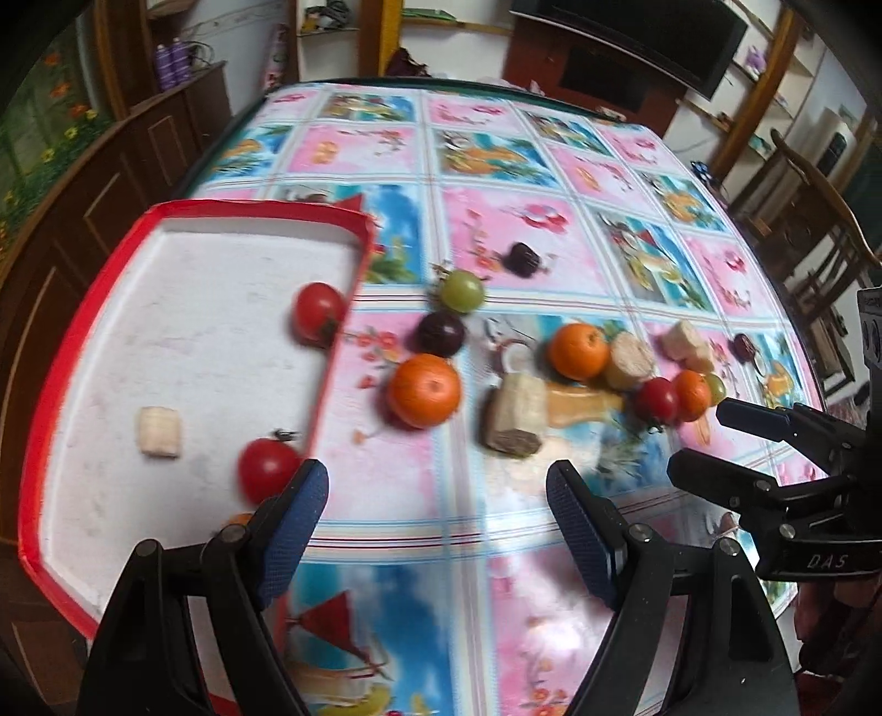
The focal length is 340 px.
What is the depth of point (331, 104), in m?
0.34
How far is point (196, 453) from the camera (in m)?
0.14
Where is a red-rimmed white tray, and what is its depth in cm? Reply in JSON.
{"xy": [182, 324], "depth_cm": 17.2}
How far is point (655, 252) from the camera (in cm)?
27.9
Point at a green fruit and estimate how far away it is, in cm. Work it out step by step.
Position in the image: (461, 287)
Opposite edges: (441, 286), (484, 297)
Size in the image = √((484 - 441)² + (297 - 286)²) = 44 px
Actual size ≈ 2.7 cm
Distance = focal length × actual size / size in the image = 340 × 2.7 / 44 = 20.9 cm
